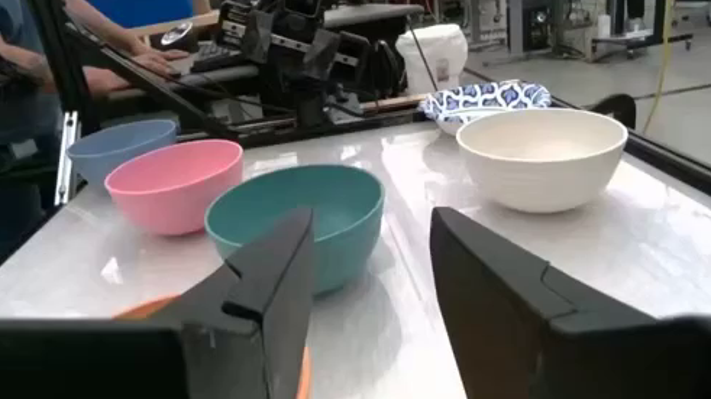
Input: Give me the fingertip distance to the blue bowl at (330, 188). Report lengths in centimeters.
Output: 33.5 centimetres
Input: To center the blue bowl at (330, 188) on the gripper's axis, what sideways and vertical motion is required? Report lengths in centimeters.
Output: 0.3 centimetres to the left, 13.7 centimetres down
